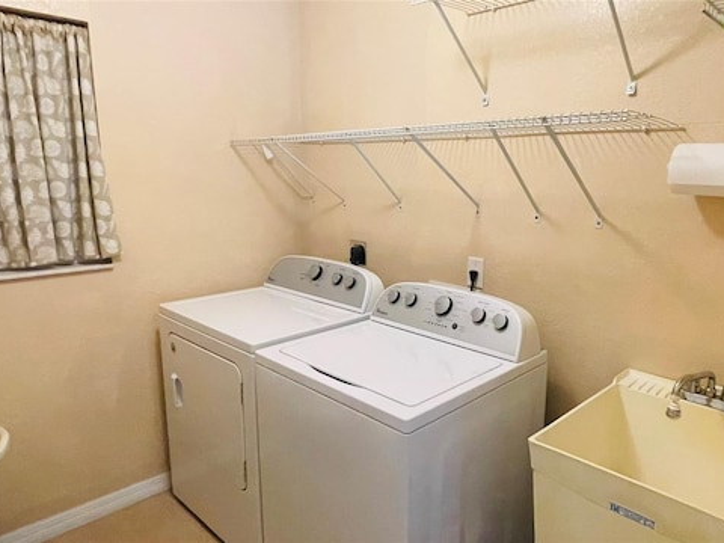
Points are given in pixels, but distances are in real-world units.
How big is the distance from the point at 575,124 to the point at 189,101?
5.53 feet

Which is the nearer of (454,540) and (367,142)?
(454,540)

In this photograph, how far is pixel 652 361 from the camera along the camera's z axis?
4.95ft

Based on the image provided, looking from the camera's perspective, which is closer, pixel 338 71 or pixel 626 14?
pixel 626 14

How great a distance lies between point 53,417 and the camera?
2.15 meters

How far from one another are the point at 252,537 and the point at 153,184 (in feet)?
4.85

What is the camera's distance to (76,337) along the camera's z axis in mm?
2167

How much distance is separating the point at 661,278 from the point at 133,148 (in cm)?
205

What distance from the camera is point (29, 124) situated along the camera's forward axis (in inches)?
75.8

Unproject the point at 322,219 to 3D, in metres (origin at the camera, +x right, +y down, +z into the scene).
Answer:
(-0.20, -0.27, 2.67)

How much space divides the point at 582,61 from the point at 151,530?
2450 mm

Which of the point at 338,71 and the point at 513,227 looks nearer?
the point at 513,227

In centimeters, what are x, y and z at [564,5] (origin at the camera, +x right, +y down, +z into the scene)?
(65, -85, 159)

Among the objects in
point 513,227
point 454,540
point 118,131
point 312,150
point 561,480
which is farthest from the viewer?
point 312,150

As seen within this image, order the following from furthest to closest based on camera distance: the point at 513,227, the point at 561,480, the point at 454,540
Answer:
the point at 513,227 > the point at 454,540 > the point at 561,480

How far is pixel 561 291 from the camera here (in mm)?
1701

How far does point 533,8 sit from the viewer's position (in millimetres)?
1666

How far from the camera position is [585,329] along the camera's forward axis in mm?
1651

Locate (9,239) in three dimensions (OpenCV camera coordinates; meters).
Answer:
(-1.25, -0.12, 1.93)

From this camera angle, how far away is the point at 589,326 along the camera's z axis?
1.64m

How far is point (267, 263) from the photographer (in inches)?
106

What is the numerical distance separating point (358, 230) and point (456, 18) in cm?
102

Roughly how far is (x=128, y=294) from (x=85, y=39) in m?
1.01
